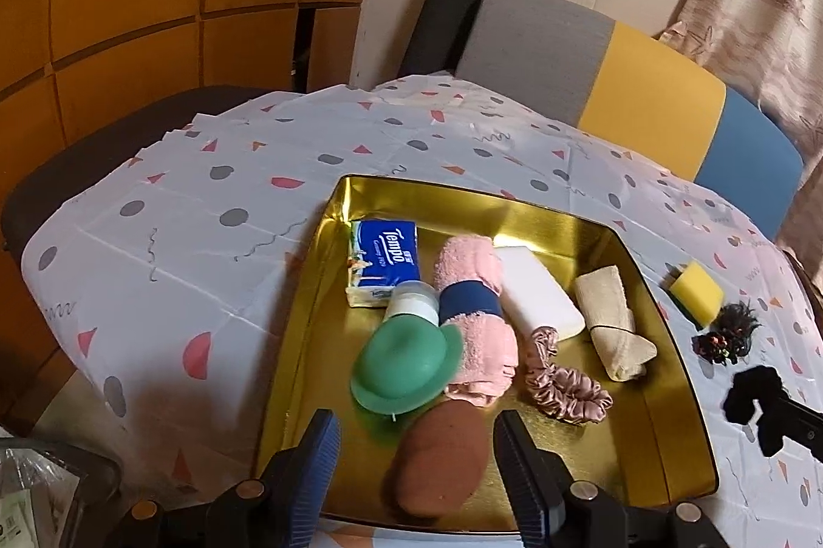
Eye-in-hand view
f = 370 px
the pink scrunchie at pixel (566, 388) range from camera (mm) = 243
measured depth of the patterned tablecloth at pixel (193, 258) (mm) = 279
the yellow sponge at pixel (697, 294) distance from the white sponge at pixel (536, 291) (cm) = 25
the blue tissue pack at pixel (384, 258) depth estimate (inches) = 11
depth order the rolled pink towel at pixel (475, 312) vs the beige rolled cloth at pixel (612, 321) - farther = beige rolled cloth
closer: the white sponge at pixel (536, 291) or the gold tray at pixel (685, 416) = gold tray
